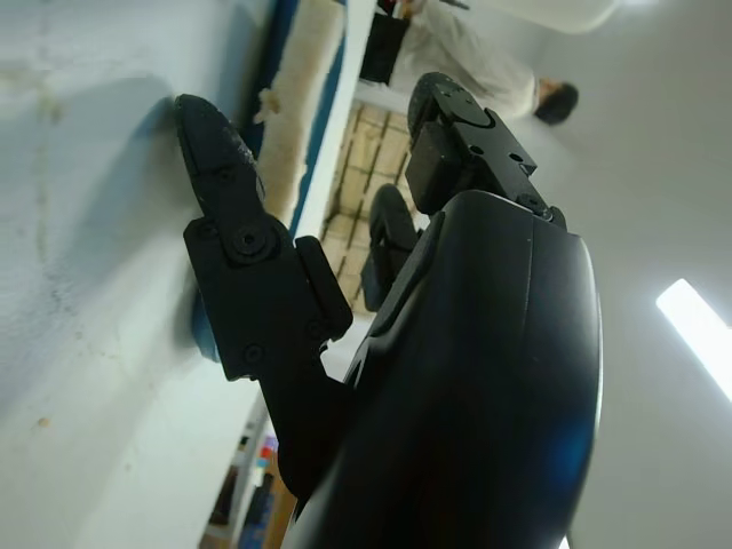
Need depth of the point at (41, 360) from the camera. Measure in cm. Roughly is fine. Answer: 8
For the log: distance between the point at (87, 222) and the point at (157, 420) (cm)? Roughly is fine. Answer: 12
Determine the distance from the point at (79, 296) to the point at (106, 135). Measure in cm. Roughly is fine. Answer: 4
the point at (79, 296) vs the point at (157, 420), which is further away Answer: point at (157, 420)
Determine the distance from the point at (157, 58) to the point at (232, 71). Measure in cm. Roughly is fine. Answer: 5
